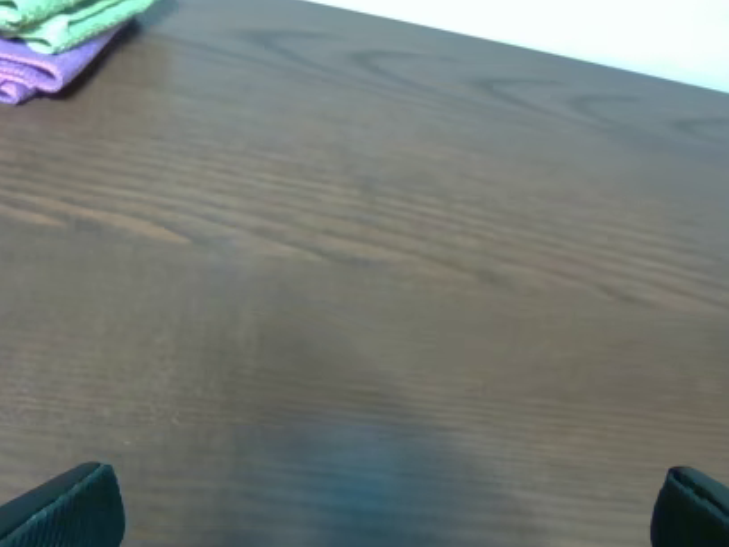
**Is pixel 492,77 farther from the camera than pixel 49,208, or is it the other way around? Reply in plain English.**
It's pixel 492,77.

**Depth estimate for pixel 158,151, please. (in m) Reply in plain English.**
0.359 metres.

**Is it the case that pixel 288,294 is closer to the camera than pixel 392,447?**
no

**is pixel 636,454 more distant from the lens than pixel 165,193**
no

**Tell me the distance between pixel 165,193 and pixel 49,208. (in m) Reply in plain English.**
Around 0.059 metres.

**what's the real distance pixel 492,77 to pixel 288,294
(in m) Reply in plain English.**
Estimated: 0.337 metres.

